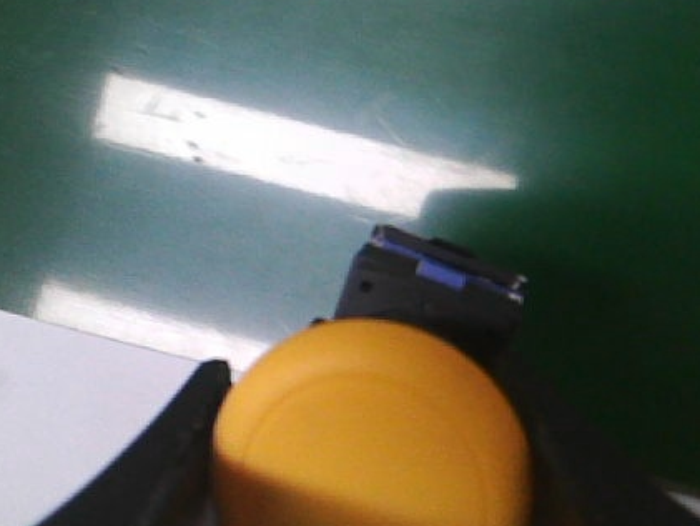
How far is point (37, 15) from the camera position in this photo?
248mm

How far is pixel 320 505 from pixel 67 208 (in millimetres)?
187

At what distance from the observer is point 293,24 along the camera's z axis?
235mm

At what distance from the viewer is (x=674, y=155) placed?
22.0 centimetres

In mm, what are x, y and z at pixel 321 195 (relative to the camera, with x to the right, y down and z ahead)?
(-8, -20, 237)

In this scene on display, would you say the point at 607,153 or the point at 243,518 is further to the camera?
the point at 607,153

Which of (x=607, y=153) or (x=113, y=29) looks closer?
(x=607, y=153)

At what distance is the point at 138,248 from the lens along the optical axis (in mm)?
247

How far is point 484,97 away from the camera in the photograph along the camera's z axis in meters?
0.227

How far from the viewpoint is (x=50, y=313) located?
0.829 feet

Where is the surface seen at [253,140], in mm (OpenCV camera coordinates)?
(-28, -36, 239)

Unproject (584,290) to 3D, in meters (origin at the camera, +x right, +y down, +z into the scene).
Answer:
(0.064, 0.007, 0.226)

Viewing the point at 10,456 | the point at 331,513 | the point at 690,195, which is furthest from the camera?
the point at 10,456

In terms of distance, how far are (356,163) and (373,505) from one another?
6.16 inches

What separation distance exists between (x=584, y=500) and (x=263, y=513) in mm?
33

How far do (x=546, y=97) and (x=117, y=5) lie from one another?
0.130 metres

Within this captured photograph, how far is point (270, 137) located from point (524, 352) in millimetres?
95

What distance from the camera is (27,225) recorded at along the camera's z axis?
252 millimetres

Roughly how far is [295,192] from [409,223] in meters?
0.035

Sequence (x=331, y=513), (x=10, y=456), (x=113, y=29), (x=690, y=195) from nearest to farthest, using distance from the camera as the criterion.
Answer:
(x=331, y=513) < (x=690, y=195) < (x=113, y=29) < (x=10, y=456)

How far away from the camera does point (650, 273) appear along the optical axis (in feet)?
0.731

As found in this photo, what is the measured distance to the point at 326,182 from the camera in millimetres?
236

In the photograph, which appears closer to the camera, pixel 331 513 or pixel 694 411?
pixel 331 513
